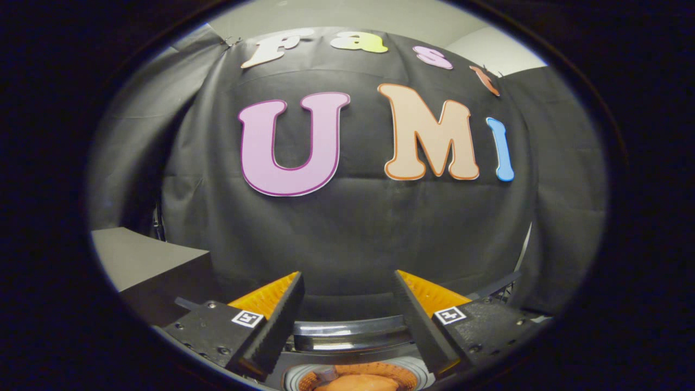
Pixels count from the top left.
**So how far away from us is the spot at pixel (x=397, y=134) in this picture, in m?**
About 0.396m.

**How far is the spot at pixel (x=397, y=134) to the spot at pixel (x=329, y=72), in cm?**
Just about 30.4cm.

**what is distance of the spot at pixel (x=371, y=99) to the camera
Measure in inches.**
It's 15.5in away.

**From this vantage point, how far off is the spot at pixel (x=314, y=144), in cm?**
Roughly 39.1cm from the viewpoint.

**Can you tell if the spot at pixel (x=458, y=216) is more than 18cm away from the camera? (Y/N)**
Y

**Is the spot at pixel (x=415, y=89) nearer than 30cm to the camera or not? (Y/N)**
N

